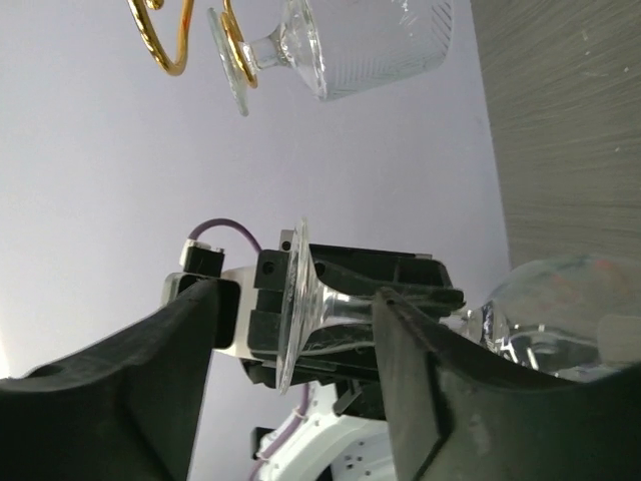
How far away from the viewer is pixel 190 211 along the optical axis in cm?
76.8

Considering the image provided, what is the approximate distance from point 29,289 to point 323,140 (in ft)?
1.97

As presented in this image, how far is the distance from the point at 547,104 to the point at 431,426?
1.795 feet

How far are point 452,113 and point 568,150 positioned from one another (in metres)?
0.29

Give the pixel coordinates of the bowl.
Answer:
[577,311]

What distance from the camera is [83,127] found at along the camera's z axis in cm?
74.5

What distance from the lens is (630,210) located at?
42.6 cm

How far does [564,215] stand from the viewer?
53.8cm

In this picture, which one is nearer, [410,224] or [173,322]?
[173,322]

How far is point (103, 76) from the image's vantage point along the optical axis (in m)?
0.74

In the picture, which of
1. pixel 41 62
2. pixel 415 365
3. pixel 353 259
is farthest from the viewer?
pixel 41 62

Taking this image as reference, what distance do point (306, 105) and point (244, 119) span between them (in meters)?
0.11

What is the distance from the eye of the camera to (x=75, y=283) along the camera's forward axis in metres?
0.77

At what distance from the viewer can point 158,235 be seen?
770mm

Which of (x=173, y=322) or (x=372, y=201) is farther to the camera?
(x=372, y=201)

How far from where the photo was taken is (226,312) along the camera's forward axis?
26.2cm

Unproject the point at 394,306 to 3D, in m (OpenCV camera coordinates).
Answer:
(0.020, 0.018, 0.119)

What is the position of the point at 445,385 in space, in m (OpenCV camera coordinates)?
(0.021, 0.025, 0.074)
